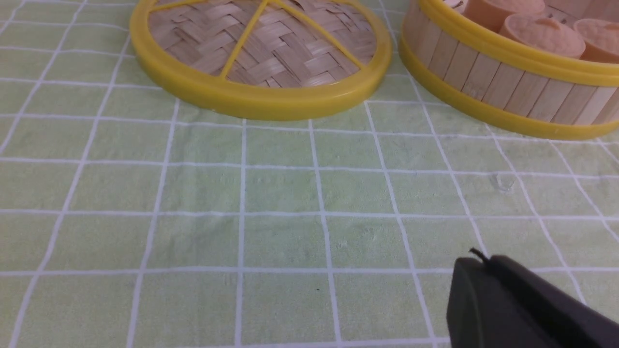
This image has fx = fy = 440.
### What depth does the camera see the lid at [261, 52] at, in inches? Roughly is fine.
I'd say 13 in.

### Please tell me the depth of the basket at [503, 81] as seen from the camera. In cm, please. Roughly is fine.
Close to 33 cm.

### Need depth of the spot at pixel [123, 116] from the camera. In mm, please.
That's 294 mm.

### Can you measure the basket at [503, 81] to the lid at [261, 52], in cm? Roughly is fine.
I get 18 cm.

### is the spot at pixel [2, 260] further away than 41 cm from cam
no

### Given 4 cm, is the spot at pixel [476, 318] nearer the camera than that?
no

